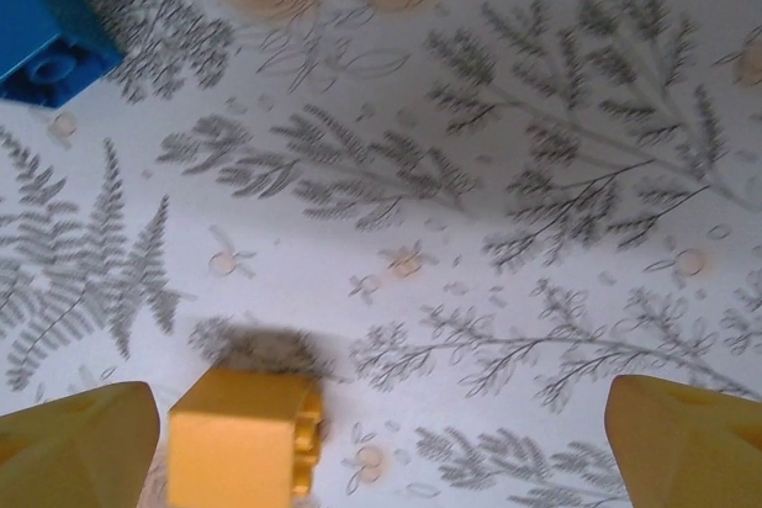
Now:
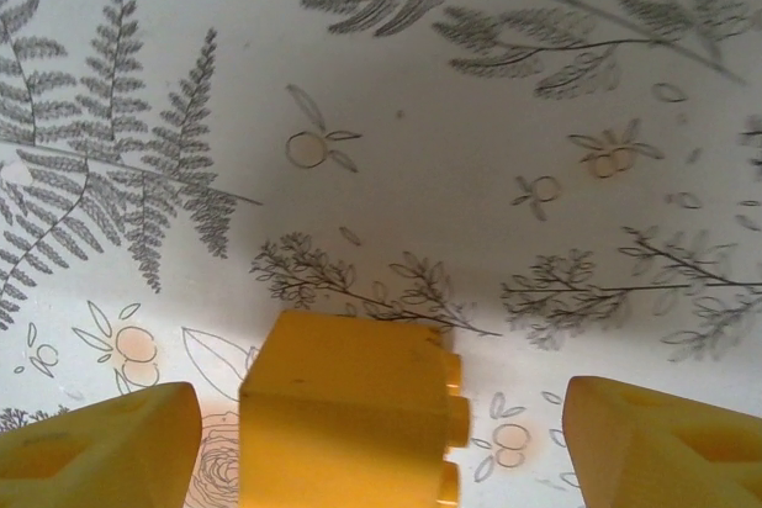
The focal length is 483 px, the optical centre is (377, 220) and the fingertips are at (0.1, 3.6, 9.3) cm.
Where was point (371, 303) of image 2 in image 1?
[267, 362]
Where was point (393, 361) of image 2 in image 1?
[270, 397]
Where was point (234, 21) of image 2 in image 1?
[179, 191]
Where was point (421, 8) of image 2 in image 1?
[285, 181]
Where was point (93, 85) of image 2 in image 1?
[93, 228]
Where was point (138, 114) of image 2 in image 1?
[120, 245]
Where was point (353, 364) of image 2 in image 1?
[243, 399]
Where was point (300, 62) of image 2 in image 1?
[217, 213]
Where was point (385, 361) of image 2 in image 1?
[264, 397]
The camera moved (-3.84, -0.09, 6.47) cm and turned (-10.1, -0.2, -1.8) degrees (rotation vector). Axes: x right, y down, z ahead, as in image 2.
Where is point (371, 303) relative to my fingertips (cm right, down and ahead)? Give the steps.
In image 1: (267, 362)
Lens distortion: small
Without the rotation = (267, 362) rotated by (10.1, 0.2, 1.8) degrees = (270, 270)
Disparity in x = 270 - 371 = -101 px
Pixels from centre = 270 - 377 = -107 px
Depth = (focal length * move right - pixels from centre * move ahead) / disparity = (483 * (-3.84) - (-107) * 6.47) / (-101) = (-1854.72 - (-692.29)) / (-101) = -1162.43 / (-101) = 11.5 cm
Right of the camera = (x - centre x) * depth / focal length = (371 - 377) * 11.5 / 483 = -0.1 cm
Down from the camera = (y - centre y) * depth / focal length = (303 - 220) * 11.5 / 483 = 2.0 cm
Offset = (right, down, depth) - fingertips = (-0.1, 2.0, 11.5) - (0.1, 3.6, 9.3) = (-0.2, -1.6, 2.2) cm
Between the fingers? no
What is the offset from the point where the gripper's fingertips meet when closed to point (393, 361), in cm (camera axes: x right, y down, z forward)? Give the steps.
In image 1: (270, 397)
Lens distortion: small
Without the rotation = (270, 397) rotated by (10.1, 0.2, 1.8) degrees = (273, 302)
Disparity in x = 273 - 393 = -120 px
Pixels from centre = 273 - 377 = -104 px
Depth = (focal length * move right - pixels from centre * move ahead) / disparity = (483 * (-3.84) - (-104) * 6.47) / (-120) = (-1854.72 - (-672.88)) / (-120) = -1181.84 / (-120) = 9.8 cm
Right of the camera = (x - centre x) * depth / focal length = (393 - 377) * 9.8 / 483 = 0.3 cm
Down from the camera = (y - centre y) * depth / focal length = (361 - 220) * 9.8 / 483 = 2.9 cm
Offset = (right, down, depth) - fingertips = (0.3, 2.9, 9.8) - (0.1, 3.6, 9.3) = (0.2, -0.7, 0.5) cm
Between the fingers? maybe
